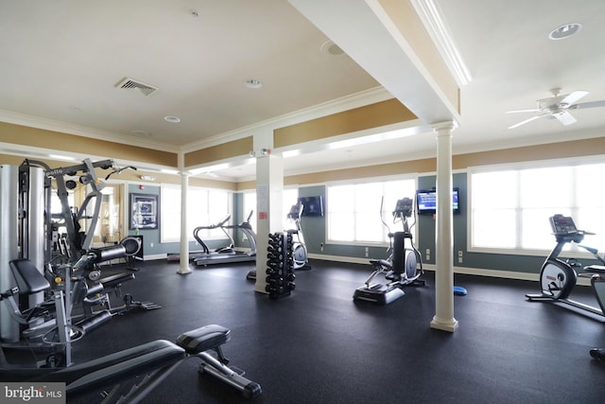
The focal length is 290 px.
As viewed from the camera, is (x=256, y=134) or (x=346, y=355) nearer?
(x=346, y=355)

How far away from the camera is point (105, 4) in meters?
2.12

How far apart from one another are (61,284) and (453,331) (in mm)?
3970

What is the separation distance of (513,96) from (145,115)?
518cm

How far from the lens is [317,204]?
8.32m

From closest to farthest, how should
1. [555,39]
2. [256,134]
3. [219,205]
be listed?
[555,39] → [256,134] → [219,205]

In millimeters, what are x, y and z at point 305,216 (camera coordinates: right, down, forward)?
(100, 429, 8633)

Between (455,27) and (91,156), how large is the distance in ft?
19.0

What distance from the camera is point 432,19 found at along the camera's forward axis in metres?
2.15

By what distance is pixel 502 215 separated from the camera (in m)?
5.95

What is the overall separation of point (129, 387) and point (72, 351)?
107 cm

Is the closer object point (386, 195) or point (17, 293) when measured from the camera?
point (17, 293)

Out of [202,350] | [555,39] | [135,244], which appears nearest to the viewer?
[202,350]

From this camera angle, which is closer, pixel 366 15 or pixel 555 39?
pixel 366 15

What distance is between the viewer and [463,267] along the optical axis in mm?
6191

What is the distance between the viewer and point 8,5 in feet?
6.97

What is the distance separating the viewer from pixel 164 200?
8523 mm

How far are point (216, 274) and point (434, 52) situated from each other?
5.71 meters

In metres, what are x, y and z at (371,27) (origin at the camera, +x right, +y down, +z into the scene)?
(0.36, -0.91, 1.50)

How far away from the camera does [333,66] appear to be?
2.95 m

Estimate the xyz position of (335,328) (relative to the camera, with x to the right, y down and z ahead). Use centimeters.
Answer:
(37, 144, 325)

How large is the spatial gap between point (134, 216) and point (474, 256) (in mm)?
8411

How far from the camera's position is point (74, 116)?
4.48 m
